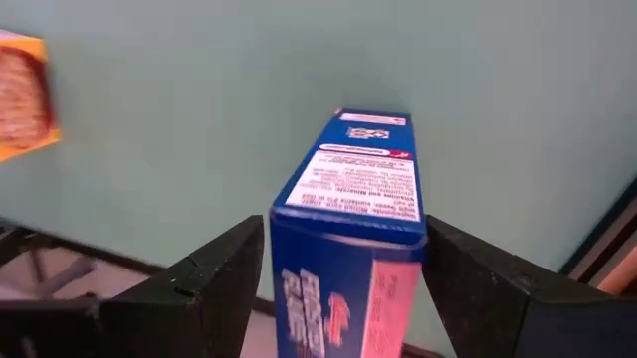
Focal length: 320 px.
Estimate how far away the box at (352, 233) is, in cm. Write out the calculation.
Real size ~ 4.1 cm
Edge pixels: (271, 233), (425, 233)
Apparent size = 425 - 271 = 154 px
Depth = focal length * real size / apparent size = 320 * 4.1 / 154 = 8.5 cm
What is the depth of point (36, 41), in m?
0.206
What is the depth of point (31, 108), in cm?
21.1
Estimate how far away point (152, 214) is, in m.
0.272
